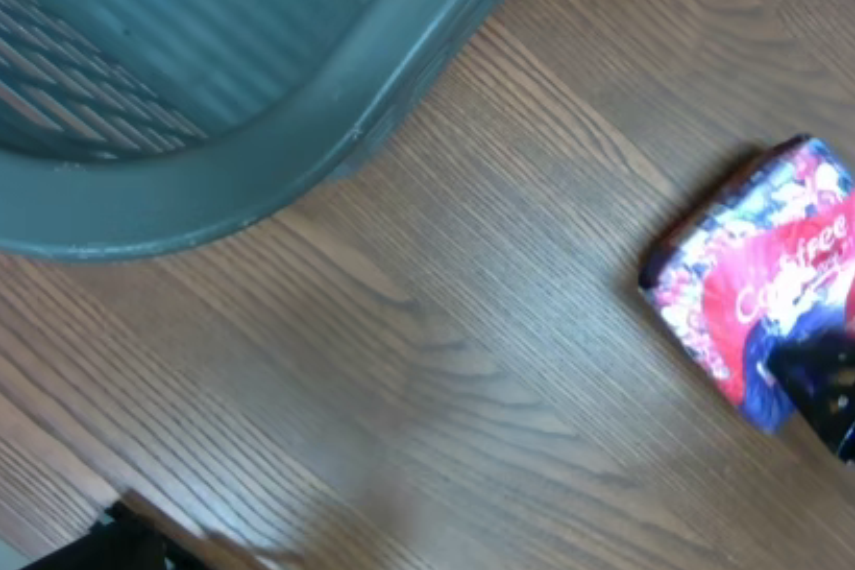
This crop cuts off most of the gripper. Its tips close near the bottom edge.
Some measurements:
the grey basket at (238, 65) L/R of the fingertips - Left.
hand-cam up/down offset from the tool axis to the grey basket - 1.2in up.
depth to the grey basket - 15.5in.
